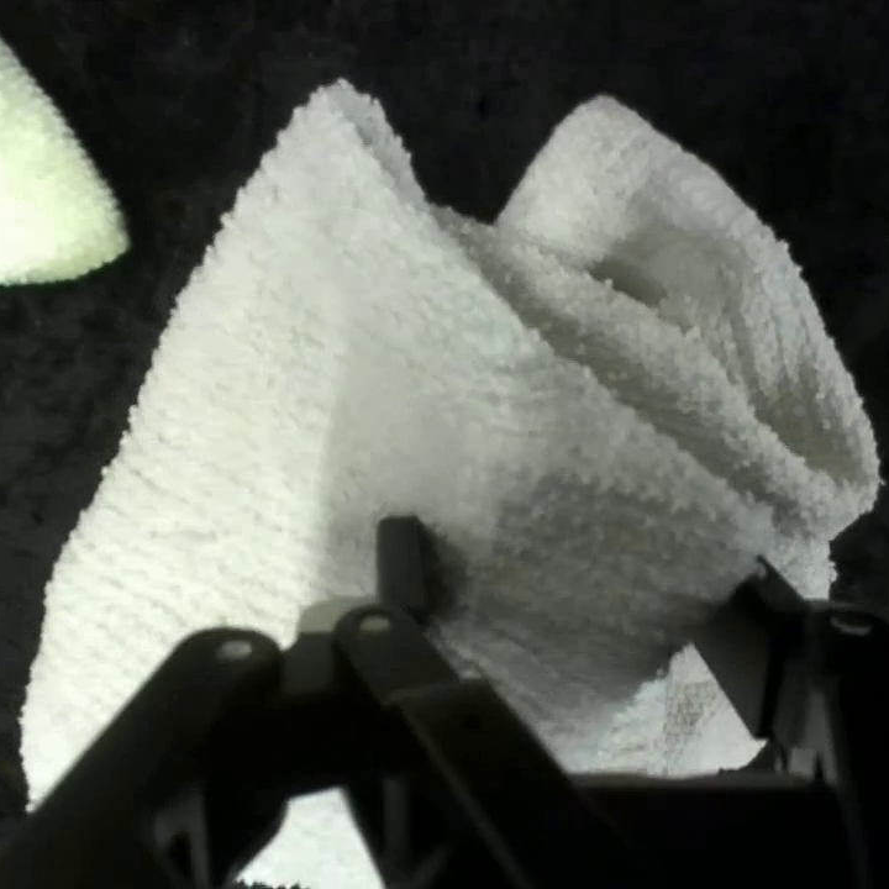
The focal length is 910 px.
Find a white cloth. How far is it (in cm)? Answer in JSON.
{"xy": [552, 378], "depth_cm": 13.9}
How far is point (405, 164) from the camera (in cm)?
15.4
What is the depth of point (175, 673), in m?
0.112
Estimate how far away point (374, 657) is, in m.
0.117
